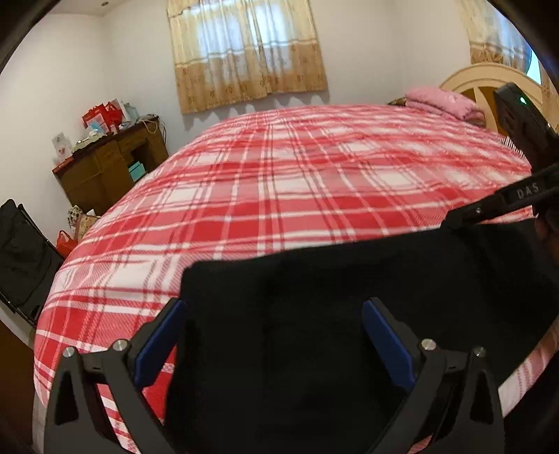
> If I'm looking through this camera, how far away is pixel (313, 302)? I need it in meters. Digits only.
0.135
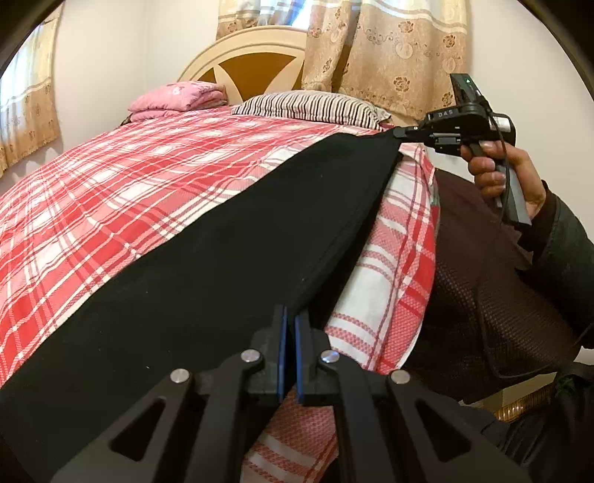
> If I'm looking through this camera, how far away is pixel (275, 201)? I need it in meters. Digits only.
0.212
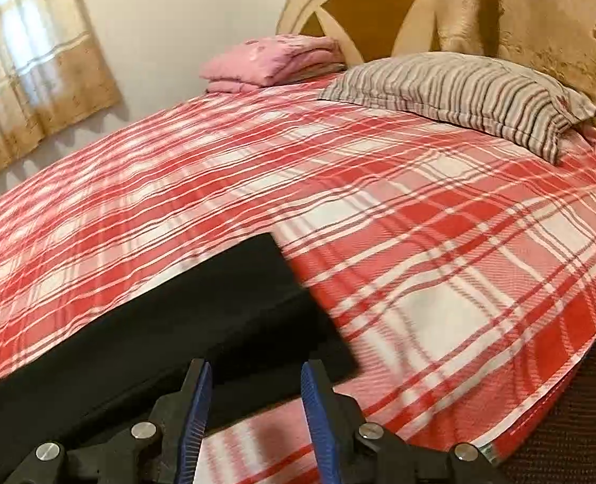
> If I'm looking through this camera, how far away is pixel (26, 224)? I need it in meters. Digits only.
0.588
